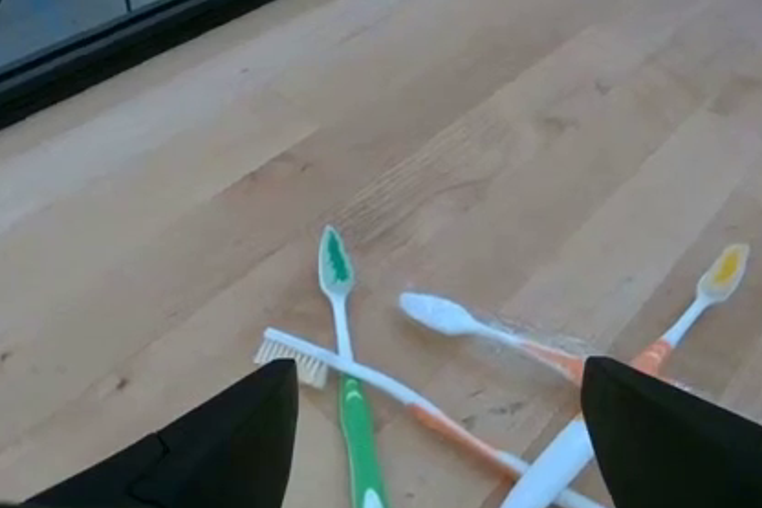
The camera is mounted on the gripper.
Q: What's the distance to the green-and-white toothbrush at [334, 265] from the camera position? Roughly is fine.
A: 26 cm
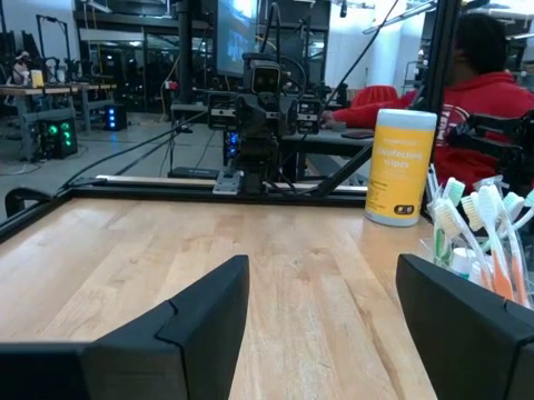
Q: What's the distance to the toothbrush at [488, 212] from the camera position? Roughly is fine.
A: 30 cm
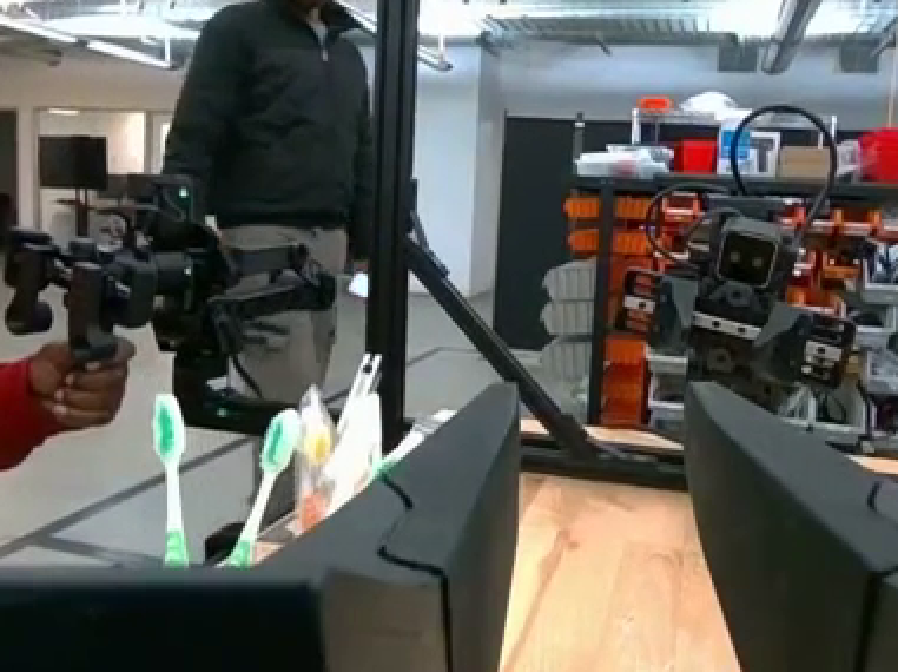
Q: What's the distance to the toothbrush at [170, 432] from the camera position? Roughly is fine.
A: 37 cm
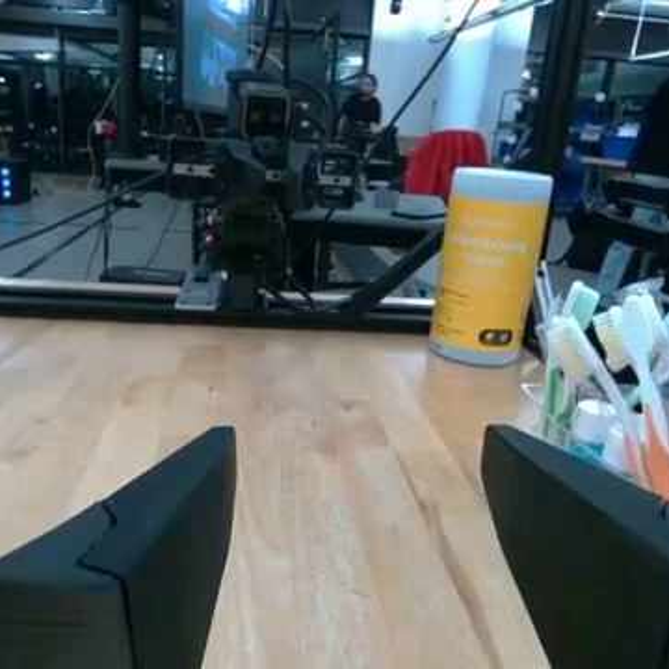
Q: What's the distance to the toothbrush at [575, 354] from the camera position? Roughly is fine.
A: 31 cm
